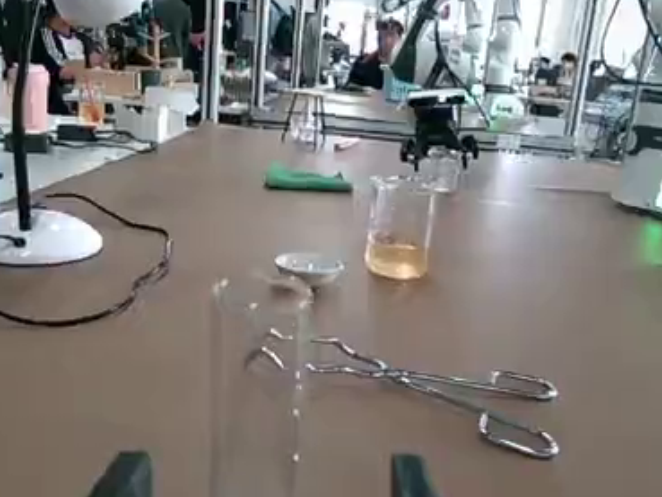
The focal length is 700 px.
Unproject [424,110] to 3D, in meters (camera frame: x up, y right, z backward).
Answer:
(0.257, 0.173, -1.307)

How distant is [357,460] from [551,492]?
0.108 metres

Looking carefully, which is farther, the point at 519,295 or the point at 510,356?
the point at 519,295

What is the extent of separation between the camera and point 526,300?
71.0 centimetres

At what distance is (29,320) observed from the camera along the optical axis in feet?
1.769

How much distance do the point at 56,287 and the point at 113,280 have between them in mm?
53

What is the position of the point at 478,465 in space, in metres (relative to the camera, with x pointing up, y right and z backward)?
(-0.126, 0.085, -0.405)

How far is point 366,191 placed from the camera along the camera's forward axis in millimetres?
1215

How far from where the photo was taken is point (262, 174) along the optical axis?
4.167ft

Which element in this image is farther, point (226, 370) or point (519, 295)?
point (519, 295)

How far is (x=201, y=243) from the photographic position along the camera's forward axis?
2.656 ft

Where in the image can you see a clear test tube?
[253, 460]

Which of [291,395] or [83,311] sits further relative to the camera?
[83,311]

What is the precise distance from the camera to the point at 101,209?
0.895m

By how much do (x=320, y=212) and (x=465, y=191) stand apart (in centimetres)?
39.3

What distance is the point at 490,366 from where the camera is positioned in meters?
0.544

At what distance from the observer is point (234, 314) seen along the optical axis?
0.405 ft

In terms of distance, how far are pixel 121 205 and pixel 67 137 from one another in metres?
0.695
